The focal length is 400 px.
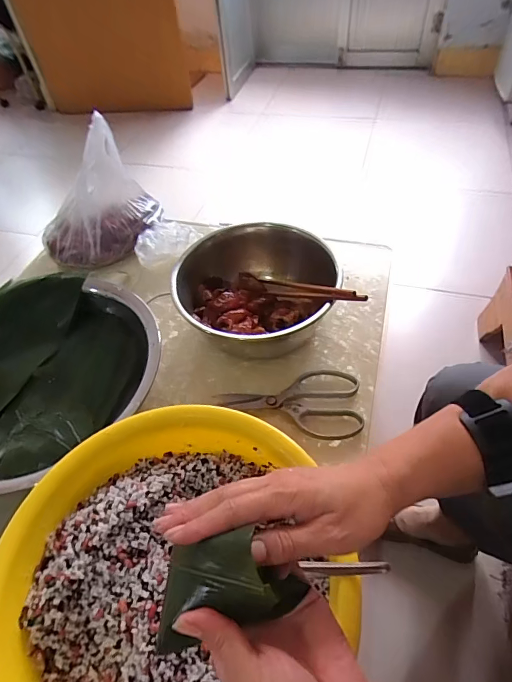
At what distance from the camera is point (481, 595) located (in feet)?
2.51

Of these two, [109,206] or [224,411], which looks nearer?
[224,411]

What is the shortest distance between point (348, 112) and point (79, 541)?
7.836 feet

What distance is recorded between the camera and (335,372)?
58.1 centimetres

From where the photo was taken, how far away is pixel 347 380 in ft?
1.90

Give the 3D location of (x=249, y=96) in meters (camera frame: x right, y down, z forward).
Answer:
(-0.034, -1.349, 2.236)

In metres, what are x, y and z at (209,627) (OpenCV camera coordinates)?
(-0.028, 0.169, 0.235)

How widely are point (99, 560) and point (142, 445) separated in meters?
0.12

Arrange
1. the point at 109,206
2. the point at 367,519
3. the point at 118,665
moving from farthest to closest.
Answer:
the point at 109,206, the point at 118,665, the point at 367,519

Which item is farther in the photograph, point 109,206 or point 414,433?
point 109,206

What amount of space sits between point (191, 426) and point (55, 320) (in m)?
0.33

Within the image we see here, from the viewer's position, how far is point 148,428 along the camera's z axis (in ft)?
1.42

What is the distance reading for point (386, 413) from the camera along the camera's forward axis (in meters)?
1.43

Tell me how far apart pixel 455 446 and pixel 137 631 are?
29.1 centimetres

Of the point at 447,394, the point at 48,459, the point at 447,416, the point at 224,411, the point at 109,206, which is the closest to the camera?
the point at 447,416

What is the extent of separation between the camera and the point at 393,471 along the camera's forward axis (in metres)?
0.28

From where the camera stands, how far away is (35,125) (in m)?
2.33

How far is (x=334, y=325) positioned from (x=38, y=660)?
21.01 inches

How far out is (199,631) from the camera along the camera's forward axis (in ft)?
0.77

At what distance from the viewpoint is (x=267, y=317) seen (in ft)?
2.15

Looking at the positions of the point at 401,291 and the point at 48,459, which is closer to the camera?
the point at 48,459

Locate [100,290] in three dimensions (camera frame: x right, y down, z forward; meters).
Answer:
(-0.237, -0.077, 0.615)

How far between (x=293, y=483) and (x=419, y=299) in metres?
1.17
